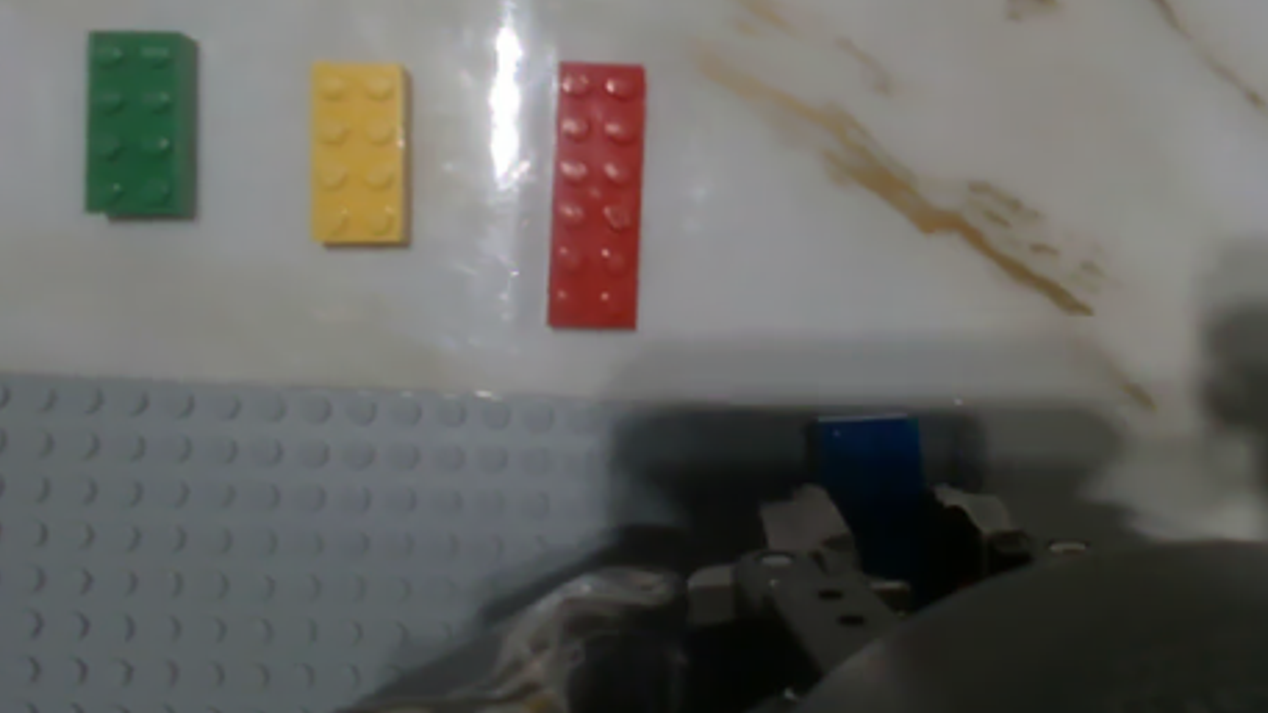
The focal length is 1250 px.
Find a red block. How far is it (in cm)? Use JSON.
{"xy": [600, 117], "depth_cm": 23.0}
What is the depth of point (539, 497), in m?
0.23
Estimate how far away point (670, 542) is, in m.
0.23
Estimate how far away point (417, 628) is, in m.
0.23
